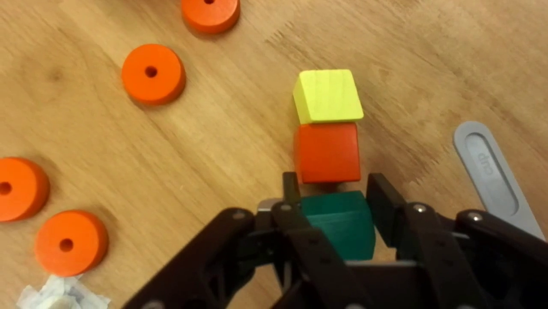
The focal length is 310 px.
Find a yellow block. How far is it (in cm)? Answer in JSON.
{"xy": [331, 96], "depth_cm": 16.9}
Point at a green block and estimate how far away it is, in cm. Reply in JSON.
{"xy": [343, 227], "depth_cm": 15.8}
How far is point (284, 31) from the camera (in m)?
0.207
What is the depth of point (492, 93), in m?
0.210
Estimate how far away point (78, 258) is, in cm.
17.7
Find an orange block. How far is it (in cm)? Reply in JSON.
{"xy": [328, 152], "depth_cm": 17.1}
